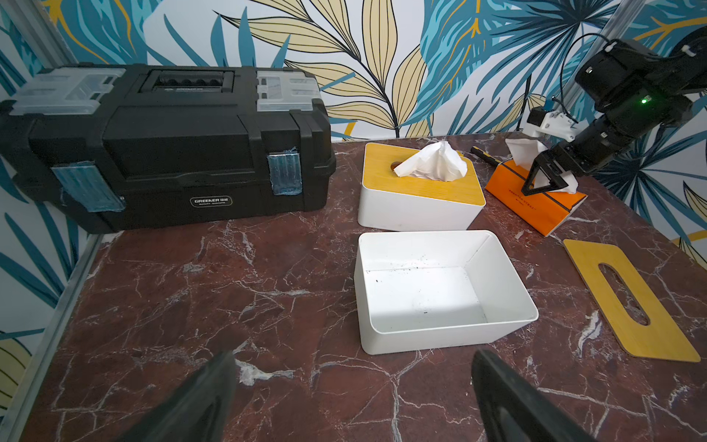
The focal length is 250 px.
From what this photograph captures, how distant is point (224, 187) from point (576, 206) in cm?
63.8

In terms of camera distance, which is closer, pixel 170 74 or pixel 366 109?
pixel 170 74

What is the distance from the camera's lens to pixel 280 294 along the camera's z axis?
377mm

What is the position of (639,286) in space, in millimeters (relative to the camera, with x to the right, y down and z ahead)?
(536, 115, 461)

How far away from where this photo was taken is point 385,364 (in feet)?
1.100

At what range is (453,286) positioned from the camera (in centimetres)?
42.0

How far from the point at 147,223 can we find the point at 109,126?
157mm

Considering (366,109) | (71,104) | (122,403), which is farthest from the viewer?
(366,109)

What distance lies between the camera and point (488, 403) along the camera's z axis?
3.31 inches

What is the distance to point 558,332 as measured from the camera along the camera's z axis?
39.1cm

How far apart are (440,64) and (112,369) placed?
2.611ft

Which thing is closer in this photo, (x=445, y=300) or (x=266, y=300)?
(x=266, y=300)

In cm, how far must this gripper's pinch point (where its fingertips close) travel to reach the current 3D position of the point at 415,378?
28.7

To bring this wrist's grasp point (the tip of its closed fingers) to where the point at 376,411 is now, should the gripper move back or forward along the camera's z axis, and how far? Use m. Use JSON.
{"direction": "forward", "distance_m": 0.206}

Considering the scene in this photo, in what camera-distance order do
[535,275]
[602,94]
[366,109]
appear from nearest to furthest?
[602,94], [535,275], [366,109]

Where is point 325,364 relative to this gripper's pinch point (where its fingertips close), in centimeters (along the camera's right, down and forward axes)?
(-3.7, 12.8, 23.1)

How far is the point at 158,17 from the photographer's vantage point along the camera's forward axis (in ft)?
1.379

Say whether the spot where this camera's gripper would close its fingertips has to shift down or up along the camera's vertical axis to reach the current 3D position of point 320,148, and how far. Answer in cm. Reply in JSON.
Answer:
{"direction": "up", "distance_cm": 15.4}

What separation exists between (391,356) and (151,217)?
42.1cm

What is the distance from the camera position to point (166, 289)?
36.4cm

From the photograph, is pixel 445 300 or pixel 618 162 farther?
pixel 618 162

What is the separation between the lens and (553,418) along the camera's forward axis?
0.203 feet

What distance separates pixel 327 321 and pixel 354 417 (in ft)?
0.371

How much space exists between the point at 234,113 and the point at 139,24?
0.273 m

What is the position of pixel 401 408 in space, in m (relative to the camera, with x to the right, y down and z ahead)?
(0.061, 0.219, 0.306)

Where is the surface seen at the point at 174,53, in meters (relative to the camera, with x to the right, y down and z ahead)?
(-0.332, -0.289, 0.458)

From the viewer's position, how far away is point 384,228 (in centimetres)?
47.6
